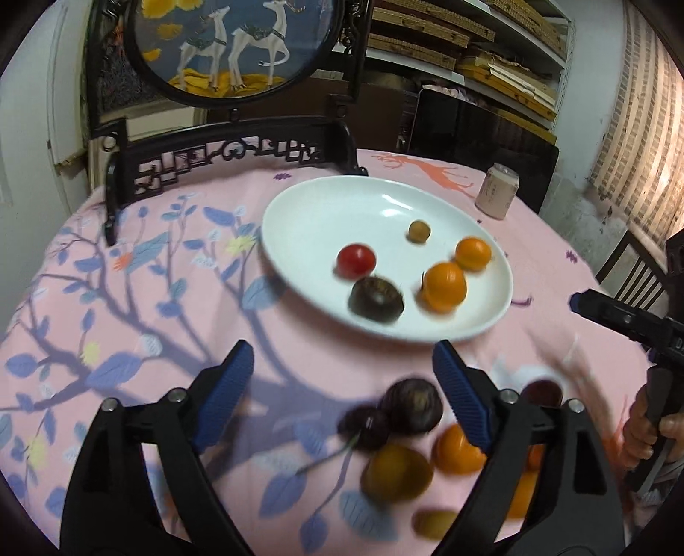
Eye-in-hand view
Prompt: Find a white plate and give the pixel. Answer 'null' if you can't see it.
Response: (308, 218)

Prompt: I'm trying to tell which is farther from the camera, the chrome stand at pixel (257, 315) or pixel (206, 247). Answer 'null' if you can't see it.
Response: null

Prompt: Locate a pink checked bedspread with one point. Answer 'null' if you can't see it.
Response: null

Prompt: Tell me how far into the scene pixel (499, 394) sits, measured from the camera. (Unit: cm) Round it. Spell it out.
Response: Seven centimetres

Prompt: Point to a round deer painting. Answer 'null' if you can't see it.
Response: (231, 141)

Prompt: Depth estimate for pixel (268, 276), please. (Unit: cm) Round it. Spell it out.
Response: Twenty-one centimetres

